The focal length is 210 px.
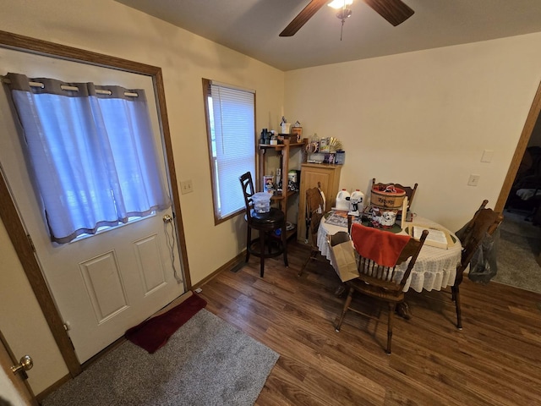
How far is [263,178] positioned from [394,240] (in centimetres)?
183

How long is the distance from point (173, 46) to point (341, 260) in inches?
81.2

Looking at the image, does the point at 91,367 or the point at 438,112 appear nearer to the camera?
the point at 91,367

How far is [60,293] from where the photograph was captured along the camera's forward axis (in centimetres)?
132

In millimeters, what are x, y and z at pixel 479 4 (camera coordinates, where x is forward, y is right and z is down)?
(1338, 1318, -1249)

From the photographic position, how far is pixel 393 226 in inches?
75.2

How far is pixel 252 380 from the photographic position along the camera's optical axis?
143 centimetres

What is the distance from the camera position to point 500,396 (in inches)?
52.8

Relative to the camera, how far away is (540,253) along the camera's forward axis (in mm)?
2682

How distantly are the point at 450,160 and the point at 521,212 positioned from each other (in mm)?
3542

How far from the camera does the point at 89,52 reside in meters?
1.24

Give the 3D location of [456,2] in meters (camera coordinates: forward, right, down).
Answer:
(1.31, 1.15, -1.24)

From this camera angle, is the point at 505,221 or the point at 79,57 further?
the point at 505,221

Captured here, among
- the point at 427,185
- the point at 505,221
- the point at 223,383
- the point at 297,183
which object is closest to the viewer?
the point at 223,383

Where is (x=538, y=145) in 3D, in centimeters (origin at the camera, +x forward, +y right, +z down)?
(418, 526, -112)

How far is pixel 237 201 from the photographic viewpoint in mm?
2604

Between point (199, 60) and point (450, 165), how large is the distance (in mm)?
2671

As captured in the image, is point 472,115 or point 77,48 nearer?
point 77,48

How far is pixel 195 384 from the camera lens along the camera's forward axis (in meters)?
1.42

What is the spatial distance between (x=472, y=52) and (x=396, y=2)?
162 cm

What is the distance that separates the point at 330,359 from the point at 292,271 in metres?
1.05

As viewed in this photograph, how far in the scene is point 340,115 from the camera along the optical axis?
268 centimetres

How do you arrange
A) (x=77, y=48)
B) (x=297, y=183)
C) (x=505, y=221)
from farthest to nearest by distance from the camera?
(x=505, y=221) > (x=297, y=183) > (x=77, y=48)
